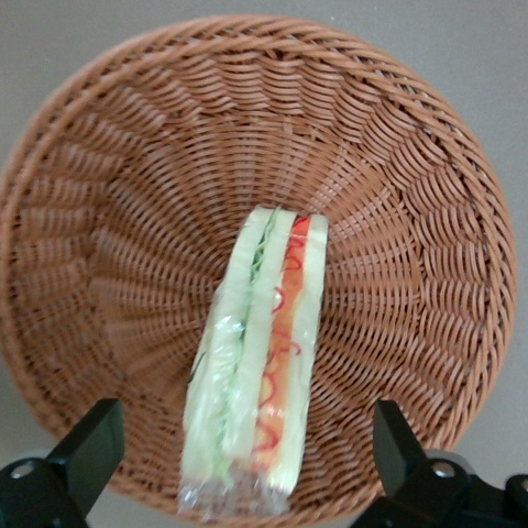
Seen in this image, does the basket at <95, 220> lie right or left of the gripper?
left

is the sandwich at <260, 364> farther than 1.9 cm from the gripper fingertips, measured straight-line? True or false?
true

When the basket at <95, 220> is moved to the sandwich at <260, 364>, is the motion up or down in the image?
down

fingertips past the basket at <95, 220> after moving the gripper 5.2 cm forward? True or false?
false

